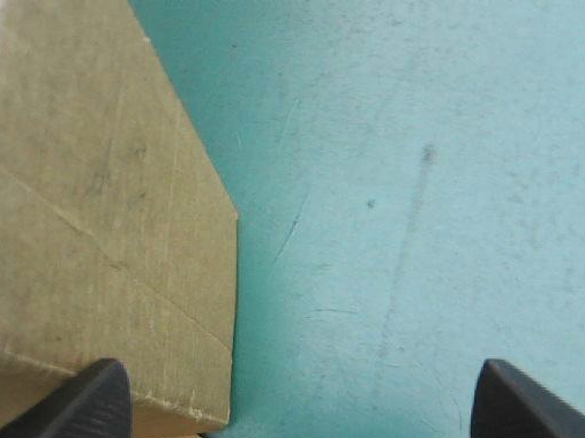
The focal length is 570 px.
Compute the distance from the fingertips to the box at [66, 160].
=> 6.9 cm
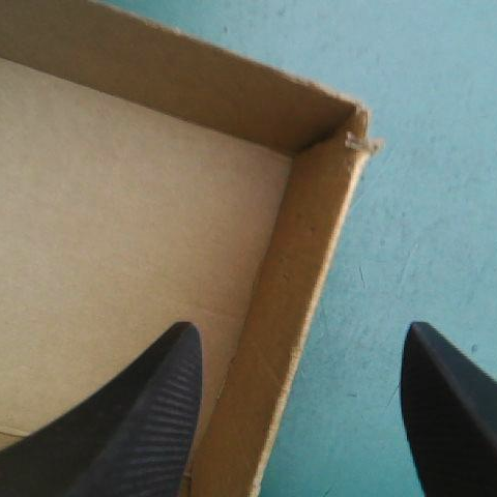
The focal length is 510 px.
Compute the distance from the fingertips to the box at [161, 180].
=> 16.9 cm
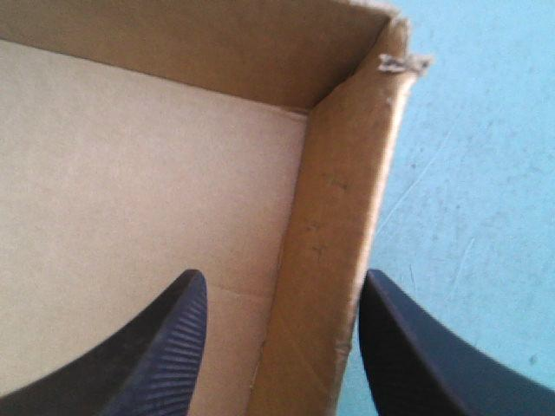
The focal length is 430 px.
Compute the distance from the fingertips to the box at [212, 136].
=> 10.9 cm
